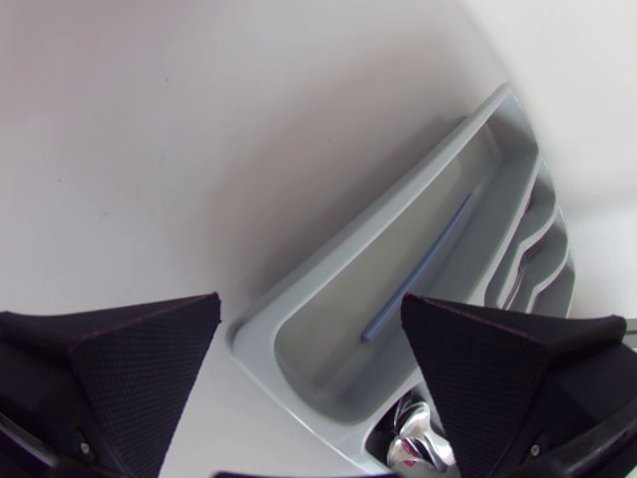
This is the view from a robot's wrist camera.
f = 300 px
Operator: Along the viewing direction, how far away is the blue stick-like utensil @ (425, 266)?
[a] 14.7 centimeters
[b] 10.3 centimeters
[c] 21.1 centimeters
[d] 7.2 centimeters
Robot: c
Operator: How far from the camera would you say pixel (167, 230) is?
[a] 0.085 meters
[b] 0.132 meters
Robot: b
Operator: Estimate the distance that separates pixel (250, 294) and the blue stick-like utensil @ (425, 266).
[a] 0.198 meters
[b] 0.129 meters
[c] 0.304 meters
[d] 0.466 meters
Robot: b
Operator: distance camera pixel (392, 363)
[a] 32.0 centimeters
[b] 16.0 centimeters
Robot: b
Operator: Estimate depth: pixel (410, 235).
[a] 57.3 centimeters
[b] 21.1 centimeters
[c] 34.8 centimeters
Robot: b
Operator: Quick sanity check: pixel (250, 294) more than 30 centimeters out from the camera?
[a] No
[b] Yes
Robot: a
